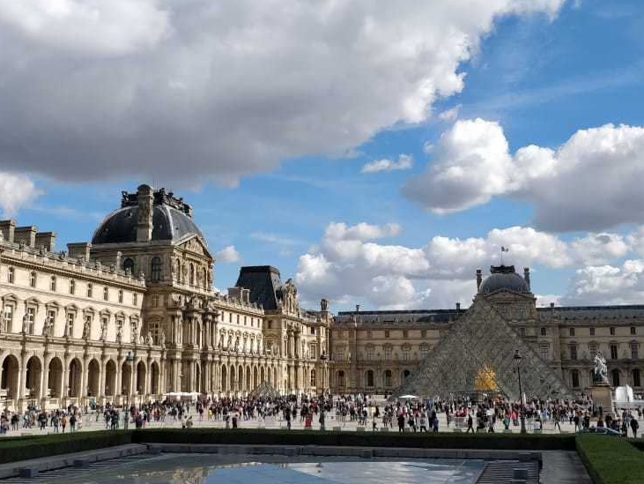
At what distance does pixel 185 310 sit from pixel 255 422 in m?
26.1

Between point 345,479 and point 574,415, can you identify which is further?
point 574,415

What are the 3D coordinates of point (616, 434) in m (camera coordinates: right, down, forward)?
(10.14, 6.64, 27.63)

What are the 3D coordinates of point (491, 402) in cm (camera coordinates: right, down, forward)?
(1177, 1120, 5551)

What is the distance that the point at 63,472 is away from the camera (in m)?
21.6

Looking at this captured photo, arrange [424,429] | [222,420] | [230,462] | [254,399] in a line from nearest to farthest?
[230,462] → [424,429] → [222,420] → [254,399]

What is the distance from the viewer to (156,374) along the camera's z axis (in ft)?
218

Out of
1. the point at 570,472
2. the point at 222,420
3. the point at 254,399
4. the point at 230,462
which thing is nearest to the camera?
the point at 570,472

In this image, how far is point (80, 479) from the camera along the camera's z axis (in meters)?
20.1

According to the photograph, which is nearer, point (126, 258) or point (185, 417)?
point (185, 417)

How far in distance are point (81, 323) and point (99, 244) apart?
49.4 feet

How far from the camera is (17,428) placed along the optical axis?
37.4 metres

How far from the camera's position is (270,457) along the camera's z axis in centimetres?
2576

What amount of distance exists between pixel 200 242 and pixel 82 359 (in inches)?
788

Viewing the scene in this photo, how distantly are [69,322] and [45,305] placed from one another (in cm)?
317

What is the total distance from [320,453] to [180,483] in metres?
8.08

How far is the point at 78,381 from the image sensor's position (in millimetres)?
57320

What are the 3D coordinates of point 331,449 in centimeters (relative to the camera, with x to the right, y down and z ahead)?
(31, 689, 2629)

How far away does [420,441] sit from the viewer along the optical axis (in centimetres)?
2621

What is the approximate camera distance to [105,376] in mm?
59651

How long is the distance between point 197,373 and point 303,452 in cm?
4439

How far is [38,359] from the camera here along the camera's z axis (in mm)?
52043

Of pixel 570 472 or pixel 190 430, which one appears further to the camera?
pixel 190 430
